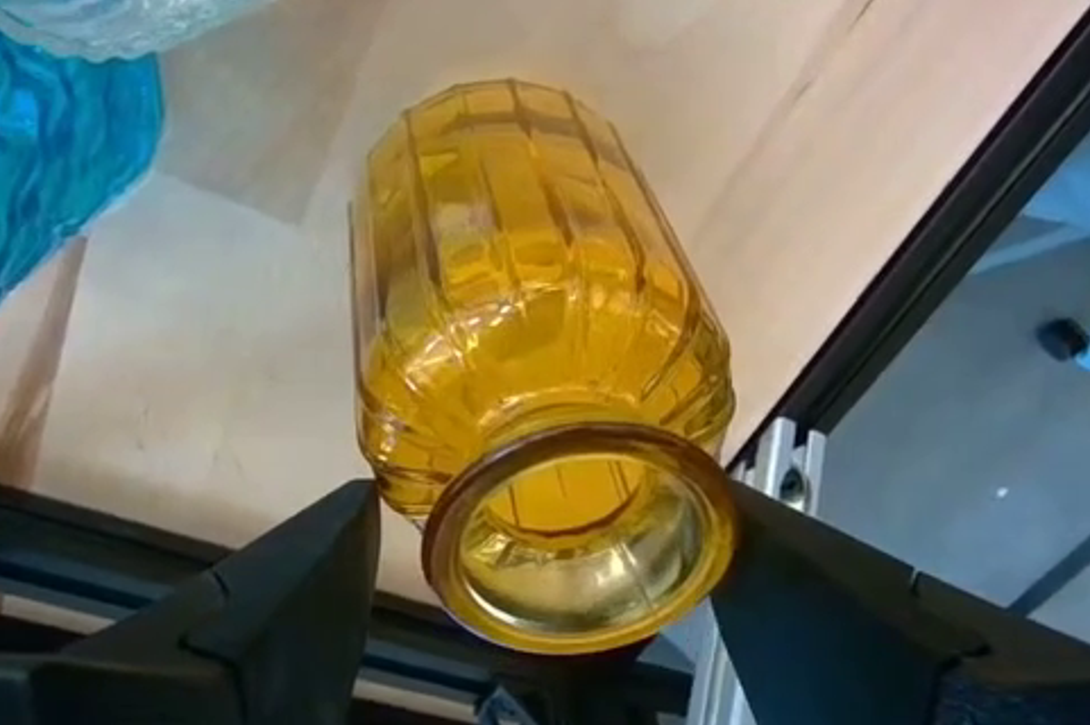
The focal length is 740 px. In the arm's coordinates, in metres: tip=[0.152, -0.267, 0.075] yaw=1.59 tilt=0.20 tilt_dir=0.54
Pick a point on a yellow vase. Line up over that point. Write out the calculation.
Yellow vase: pixel (547, 402)
Going straight down, the gripper lands at: (550, 514)
Offset right in the image ≈ -0.002 m
Offset up in the image ≈ 0.021 m
Image right, in the arm's axes = (cos(yaw), sin(yaw)) = (cos(1.59), sin(1.59)) = (-0.019, 1.000)
Image up, in the arm's axes = (-sin(yaw), cos(yaw)) = (-1.000, -0.019)
Move = offset right * image right + offset up * image up = -0.002 * (-0.019, 1.000) + 0.021 * (-1.000, -0.019) = (-0.021, -0.002) m
Goal = tip + move = (0.152, -0.267) + (-0.021, -0.002) = (0.131, -0.269) m
Length of the move = sqrt((-0.021)^2 + (-0.002)^2) = 0.021 m
Lined up before moving (within 0.02 m)? 0.021 >= 0.02, so no
